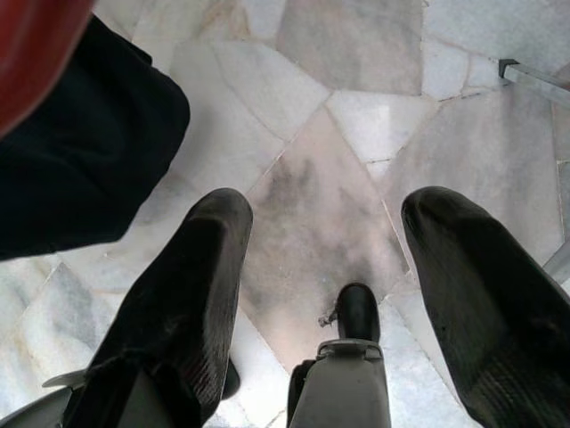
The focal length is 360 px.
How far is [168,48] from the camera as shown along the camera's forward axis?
0.73 meters

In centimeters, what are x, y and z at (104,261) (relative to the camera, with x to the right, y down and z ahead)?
(-37.1, 10.6, 73.5)

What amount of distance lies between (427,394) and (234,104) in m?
0.63

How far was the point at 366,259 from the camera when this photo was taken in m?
0.63

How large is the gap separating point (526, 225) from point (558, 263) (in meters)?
0.08

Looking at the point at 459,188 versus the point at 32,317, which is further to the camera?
the point at 32,317

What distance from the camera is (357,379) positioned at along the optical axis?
271 mm

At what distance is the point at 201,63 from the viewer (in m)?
0.72

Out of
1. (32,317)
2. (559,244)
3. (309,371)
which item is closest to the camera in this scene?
(309,371)

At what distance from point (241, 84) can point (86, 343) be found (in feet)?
2.03

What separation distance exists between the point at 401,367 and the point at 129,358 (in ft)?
2.02

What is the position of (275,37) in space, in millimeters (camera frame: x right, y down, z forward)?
(-18, -332, 686)

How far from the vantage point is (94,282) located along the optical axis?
0.74 metres

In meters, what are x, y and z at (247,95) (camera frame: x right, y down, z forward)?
(-0.073, -0.220, 0.693)

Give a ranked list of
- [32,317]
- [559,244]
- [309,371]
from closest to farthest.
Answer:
[309,371]
[559,244]
[32,317]

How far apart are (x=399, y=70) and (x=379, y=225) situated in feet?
0.91

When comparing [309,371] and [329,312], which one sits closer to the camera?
[309,371]

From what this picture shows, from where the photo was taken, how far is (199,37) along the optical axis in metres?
0.72

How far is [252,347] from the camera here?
0.67 metres

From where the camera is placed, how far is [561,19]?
1.946 feet

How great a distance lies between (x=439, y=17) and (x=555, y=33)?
185 mm

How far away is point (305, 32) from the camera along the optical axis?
67.4 cm
